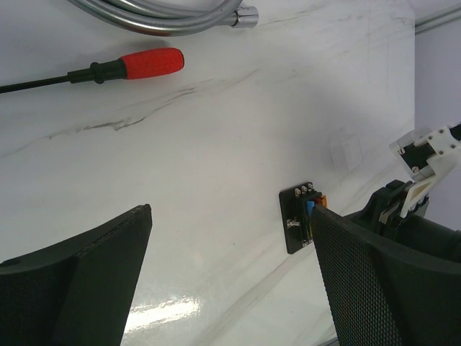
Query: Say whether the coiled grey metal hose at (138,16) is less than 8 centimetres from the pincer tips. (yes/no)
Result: No.
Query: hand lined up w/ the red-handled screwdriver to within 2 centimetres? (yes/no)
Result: No.
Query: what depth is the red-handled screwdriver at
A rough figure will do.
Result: 24 centimetres.
